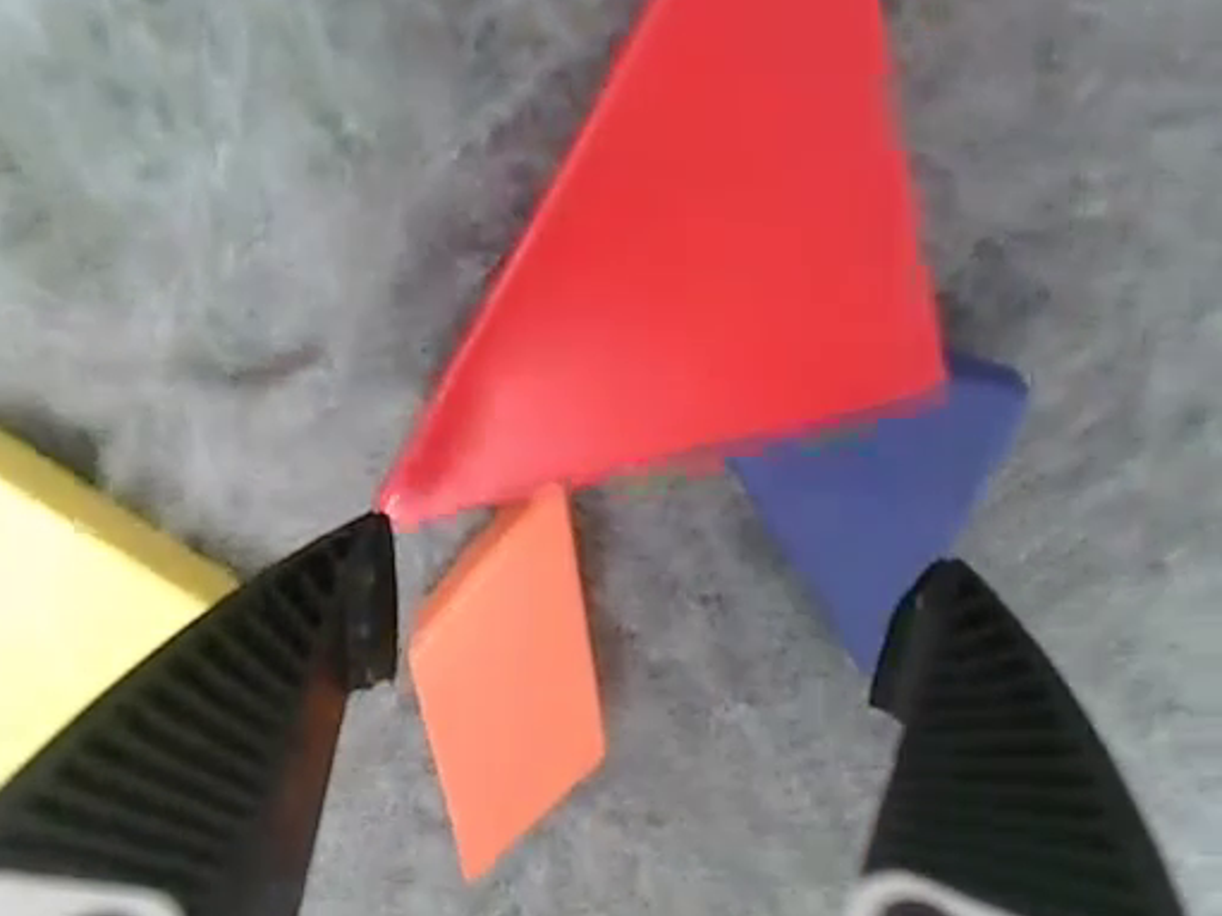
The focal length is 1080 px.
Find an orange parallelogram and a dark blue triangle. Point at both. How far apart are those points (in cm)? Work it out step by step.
Orange parallelogram: pixel (510, 680), depth ≈ 15.3 cm
Dark blue triangle: pixel (888, 489), depth ≈ 13.7 cm
Offset across the image ≈ 5.5 cm
Depth offset = 15.3 - 13.7 = 1.6 cm
Total distance = √(offset across the image² + depth offset²) = √(5.5² + 1.6²) = 5.7 cm
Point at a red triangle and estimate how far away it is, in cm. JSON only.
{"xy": [721, 264], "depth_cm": 12.3}
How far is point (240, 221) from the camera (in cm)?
12.9
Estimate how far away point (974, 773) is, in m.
0.088
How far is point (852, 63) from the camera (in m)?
0.113
